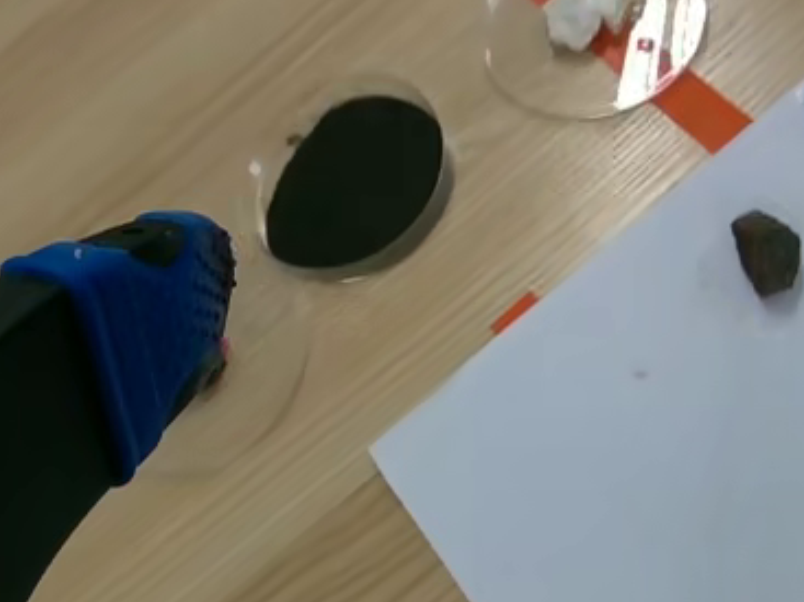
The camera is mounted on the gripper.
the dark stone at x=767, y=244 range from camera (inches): 10.8
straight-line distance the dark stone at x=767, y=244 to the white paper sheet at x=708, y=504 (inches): 3.3
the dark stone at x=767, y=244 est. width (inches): 0.7
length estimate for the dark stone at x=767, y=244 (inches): 1.1
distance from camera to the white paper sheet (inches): 10.4
